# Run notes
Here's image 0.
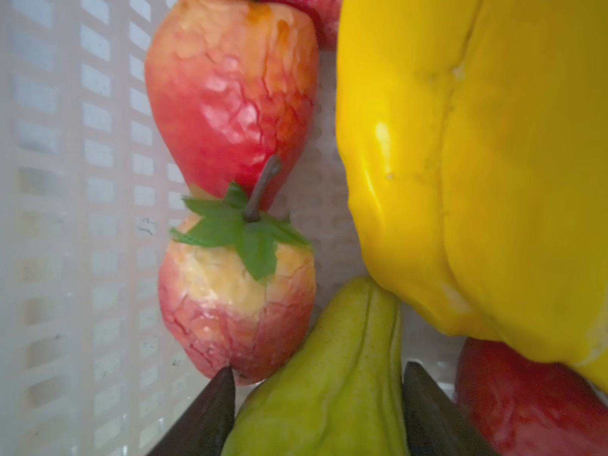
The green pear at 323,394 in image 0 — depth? 77 millimeters
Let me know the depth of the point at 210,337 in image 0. 81 millimeters
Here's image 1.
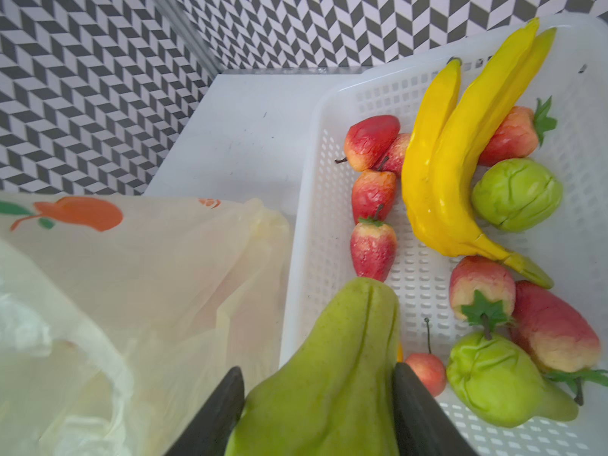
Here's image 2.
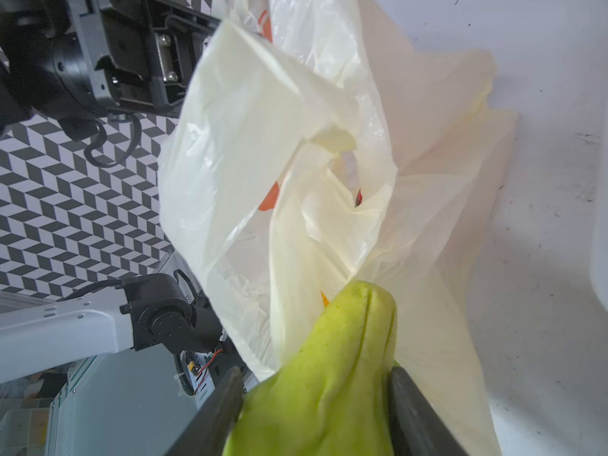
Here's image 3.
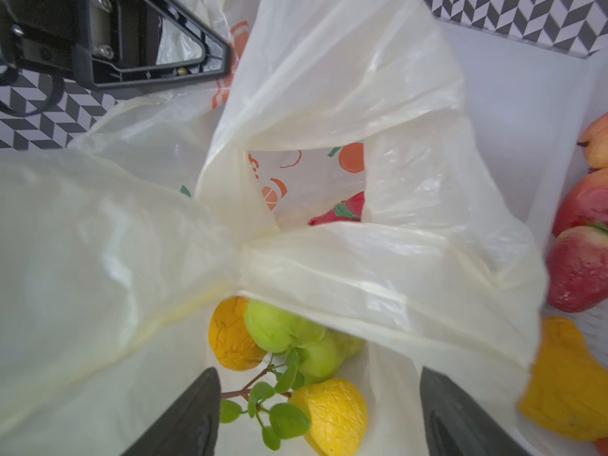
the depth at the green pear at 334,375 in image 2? 77 millimeters
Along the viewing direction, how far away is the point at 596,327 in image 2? 192 millimeters
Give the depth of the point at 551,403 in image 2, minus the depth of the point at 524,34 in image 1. -29 millimeters
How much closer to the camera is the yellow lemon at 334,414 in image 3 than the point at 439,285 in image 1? 81 millimeters
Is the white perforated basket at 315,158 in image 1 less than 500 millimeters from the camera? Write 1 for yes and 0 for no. 1
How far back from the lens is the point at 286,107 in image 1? 516 millimeters
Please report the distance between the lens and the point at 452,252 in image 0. 63 millimeters
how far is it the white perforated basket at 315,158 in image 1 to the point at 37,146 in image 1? 591 millimeters
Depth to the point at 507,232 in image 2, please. 248 millimeters
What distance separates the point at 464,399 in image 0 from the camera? 92 millimeters
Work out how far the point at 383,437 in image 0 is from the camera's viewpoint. 70 millimeters
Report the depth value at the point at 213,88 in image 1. 666 millimeters
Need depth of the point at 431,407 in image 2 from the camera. 69 millimeters
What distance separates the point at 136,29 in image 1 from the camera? 590 millimeters
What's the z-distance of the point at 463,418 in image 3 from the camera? 66 millimeters
